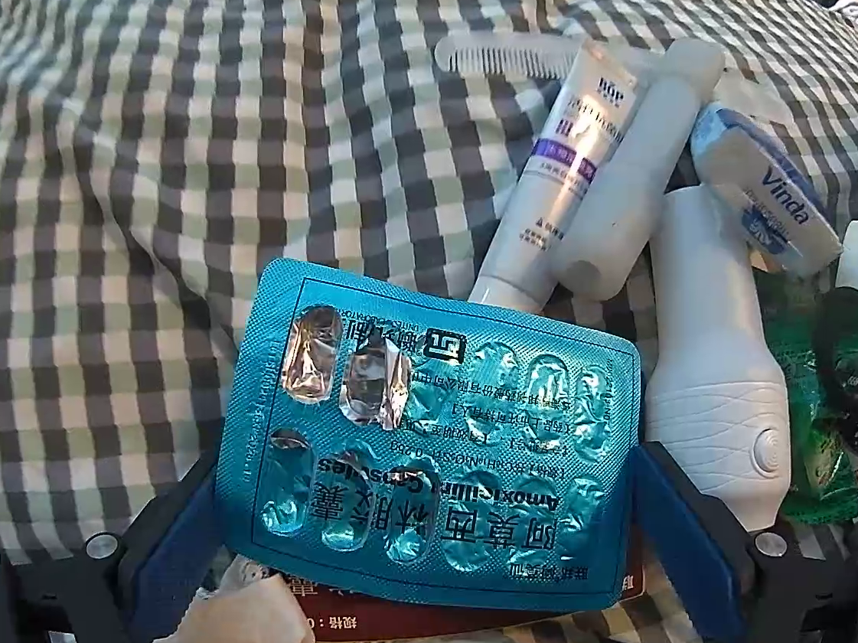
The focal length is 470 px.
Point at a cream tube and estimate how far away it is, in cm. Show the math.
Position in the image: (587, 122)
Endpoints: (524, 168), (584, 196)
Apparent span = √((584 − 524)² + (196 − 168)²) = 66 px
Physical span ≈ 1.9 cm
Depth = focal length × physical span / apparent span = 470 × 1.9 / 66 = 13.5 cm
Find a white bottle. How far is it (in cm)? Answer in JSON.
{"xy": [599, 250], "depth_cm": 12.3}
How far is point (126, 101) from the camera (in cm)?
13.8
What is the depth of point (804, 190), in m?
0.097
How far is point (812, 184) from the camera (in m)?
0.148
